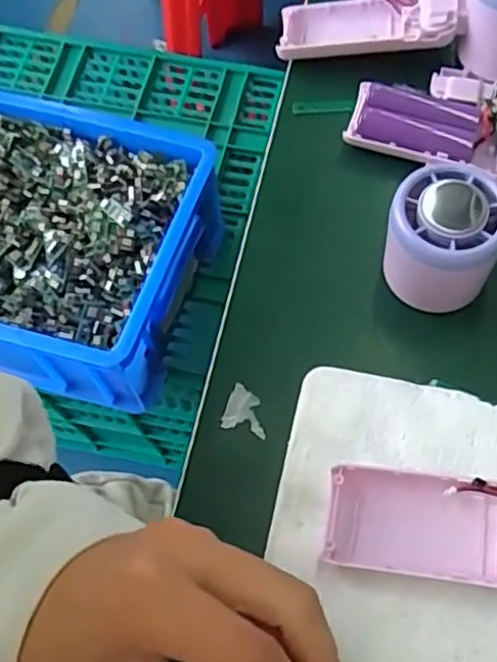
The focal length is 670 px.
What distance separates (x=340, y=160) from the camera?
408mm

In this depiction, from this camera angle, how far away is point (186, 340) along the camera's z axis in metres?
0.741

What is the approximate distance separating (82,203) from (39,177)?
62 millimetres

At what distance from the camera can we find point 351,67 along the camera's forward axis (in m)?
0.416

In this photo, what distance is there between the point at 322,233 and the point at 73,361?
11.69 inches

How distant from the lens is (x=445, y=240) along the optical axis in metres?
0.300

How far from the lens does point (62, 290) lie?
0.676 metres

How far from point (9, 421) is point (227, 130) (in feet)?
2.037

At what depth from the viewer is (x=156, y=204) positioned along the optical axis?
677 millimetres

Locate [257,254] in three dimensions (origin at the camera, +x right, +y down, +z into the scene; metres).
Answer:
(0.007, -0.046, 0.423)

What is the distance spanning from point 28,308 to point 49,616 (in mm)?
489

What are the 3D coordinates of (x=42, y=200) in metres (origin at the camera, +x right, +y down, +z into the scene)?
(-0.199, -0.126, 0.702)

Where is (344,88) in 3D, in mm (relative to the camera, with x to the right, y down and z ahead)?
(59, -145, 410)

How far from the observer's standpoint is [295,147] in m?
0.412

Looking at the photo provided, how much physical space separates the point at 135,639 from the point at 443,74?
350 millimetres

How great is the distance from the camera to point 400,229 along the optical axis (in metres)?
0.311

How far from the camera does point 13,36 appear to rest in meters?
0.933
